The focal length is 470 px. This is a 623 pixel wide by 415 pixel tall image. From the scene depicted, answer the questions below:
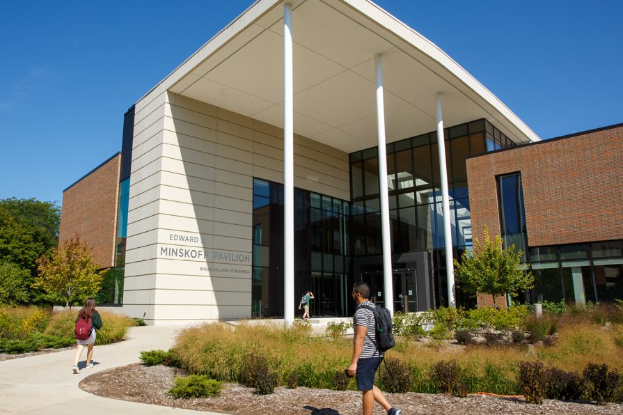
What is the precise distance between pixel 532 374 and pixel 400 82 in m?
17.6

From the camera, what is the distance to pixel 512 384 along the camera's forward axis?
766 cm

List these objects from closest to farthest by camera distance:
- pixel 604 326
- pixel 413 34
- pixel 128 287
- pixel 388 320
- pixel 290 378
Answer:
pixel 388 320
pixel 290 378
pixel 604 326
pixel 413 34
pixel 128 287

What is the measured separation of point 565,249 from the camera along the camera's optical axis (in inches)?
797

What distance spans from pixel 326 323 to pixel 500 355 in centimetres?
917

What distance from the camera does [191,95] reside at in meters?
22.9

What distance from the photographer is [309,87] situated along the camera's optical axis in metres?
22.4

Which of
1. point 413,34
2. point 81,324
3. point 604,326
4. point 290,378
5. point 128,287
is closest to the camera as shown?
point 290,378

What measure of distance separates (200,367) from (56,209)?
6139 centimetres

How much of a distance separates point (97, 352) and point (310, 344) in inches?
233

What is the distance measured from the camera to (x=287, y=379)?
838 centimetres

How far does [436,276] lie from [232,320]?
440 inches

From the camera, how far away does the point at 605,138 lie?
64.8 feet

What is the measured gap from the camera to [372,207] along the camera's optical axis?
30.7m

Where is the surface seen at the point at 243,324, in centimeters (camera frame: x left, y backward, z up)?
(177, -1201, -304)

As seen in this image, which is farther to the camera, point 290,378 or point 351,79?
point 351,79

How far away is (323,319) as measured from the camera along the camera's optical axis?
62.8 ft

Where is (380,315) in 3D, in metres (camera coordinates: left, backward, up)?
(-0.81, -5.51, -1.28)

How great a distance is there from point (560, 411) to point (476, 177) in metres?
18.2

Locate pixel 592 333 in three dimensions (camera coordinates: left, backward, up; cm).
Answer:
(-679, -1132, -305)

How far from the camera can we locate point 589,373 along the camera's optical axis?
6841 millimetres

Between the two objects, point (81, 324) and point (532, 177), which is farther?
point (532, 177)
